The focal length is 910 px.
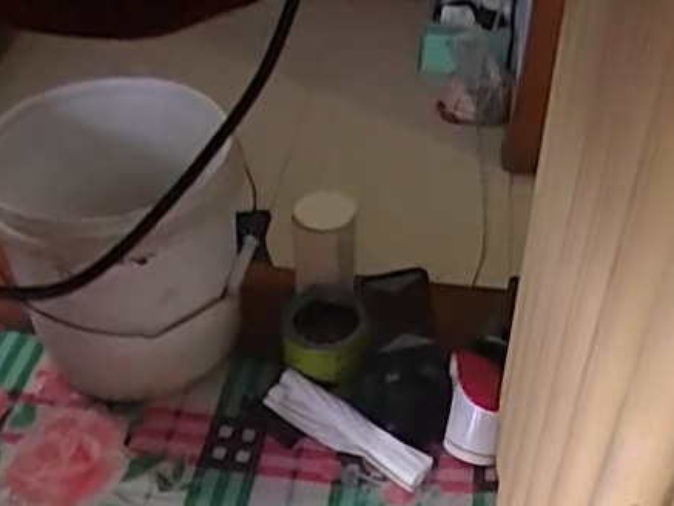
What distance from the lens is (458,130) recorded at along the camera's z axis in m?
2.107

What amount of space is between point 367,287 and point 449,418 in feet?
0.485

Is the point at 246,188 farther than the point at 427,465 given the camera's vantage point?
Yes

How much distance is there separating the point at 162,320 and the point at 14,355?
23.4cm

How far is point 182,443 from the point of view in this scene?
92.6cm

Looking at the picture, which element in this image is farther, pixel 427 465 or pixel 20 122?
pixel 20 122

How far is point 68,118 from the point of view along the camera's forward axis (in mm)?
983

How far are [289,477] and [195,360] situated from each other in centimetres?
15.3

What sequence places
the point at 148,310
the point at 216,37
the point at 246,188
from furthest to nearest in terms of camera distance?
the point at 216,37, the point at 246,188, the point at 148,310

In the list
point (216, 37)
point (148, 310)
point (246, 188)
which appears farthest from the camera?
point (216, 37)

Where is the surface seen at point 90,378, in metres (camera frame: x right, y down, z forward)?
(-0.256, 0.131, 0.945)

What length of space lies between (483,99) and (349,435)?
129.9 cm

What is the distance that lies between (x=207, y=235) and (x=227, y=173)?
0.218 ft

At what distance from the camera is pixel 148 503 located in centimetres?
88.1

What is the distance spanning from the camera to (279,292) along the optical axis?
1042 millimetres

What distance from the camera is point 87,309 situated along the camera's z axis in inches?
33.13

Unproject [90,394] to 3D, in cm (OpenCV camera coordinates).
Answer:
(-26.0, 14.9, 95.9)

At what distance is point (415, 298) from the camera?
841mm

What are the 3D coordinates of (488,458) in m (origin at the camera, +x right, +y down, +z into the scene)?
(0.138, 0.189, 0.829)

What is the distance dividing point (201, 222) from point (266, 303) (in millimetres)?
159

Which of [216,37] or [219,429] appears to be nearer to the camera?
[219,429]

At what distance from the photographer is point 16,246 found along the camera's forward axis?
2.709 feet

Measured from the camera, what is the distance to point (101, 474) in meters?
0.896
